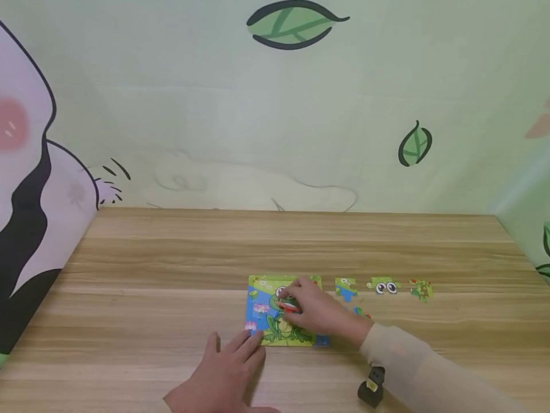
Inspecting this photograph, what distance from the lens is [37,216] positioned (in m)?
0.522

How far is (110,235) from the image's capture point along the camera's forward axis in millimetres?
672

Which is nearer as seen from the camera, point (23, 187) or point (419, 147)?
point (23, 187)

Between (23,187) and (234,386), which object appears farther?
(23,187)

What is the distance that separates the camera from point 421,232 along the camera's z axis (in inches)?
28.21

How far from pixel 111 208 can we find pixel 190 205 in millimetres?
197

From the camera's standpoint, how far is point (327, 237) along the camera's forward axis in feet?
2.271

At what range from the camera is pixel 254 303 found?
22.31 inches

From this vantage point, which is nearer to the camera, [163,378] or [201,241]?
[163,378]

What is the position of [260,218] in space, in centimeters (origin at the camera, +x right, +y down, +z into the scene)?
(-3.5, 3.3, 73.2)

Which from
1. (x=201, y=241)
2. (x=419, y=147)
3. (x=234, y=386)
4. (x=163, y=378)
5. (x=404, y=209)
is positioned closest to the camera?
(x=234, y=386)

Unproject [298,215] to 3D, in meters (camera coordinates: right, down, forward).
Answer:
(0.059, 0.024, 0.749)

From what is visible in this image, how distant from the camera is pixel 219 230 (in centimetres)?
70.3

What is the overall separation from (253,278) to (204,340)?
154 millimetres

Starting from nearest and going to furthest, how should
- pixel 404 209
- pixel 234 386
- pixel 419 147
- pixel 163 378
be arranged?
pixel 234 386 < pixel 163 378 < pixel 419 147 < pixel 404 209

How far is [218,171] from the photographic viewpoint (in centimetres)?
64.4

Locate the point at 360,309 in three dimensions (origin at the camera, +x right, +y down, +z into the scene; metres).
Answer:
(0.162, 0.216, 0.562)

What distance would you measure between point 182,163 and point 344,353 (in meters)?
0.505

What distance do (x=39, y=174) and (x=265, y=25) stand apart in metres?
0.477

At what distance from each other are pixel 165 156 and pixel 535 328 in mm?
784

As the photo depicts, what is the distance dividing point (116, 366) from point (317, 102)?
2.048 ft

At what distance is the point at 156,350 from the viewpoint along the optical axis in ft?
1.633

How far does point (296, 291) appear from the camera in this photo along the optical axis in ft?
1.688
